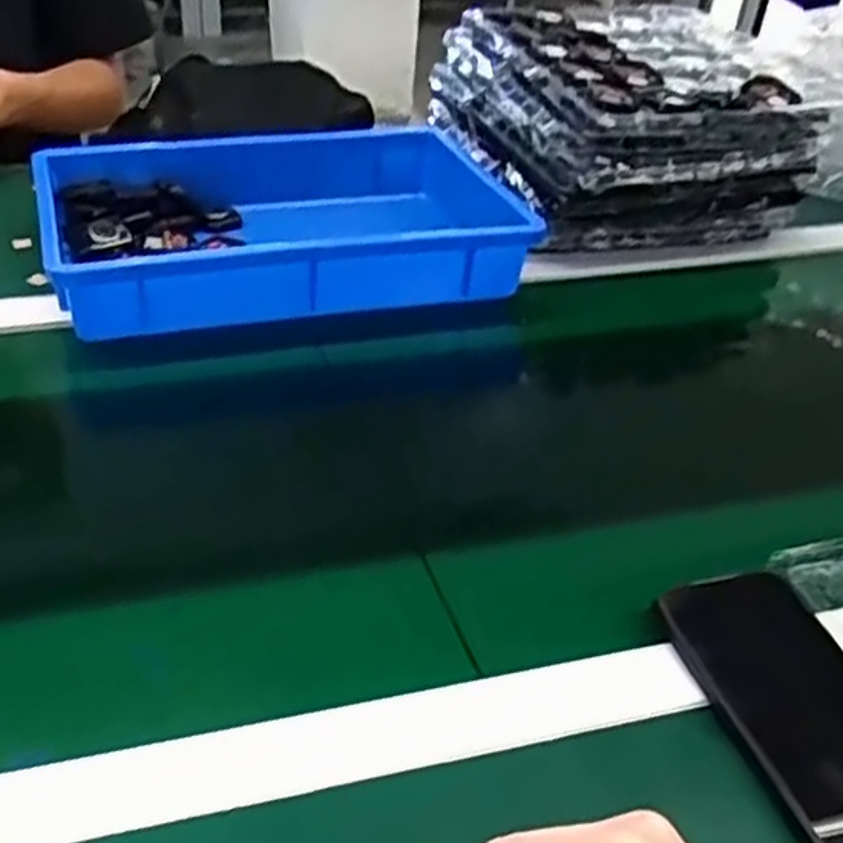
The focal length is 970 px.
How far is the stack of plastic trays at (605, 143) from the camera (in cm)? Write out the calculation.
Edge pixels: (428, 120), (829, 120)
Actual size ≈ 37.9 cm
Apparent size = 829 - 428 = 401 px
Distance from the camera = focal length × actual size / apparent size = 970 × 37.9 / 401 = 91.7 cm
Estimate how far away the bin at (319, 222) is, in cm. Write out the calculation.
Edge pixels: (42, 255), (546, 225)
Actual size ≈ 42.2 cm
Apparent size = √((546 - 42)² + (255 - 225)²) = 505 px
Distance from the camera = focal length × actual size / apparent size = 970 × 42.2 / 505 = 81.1 cm
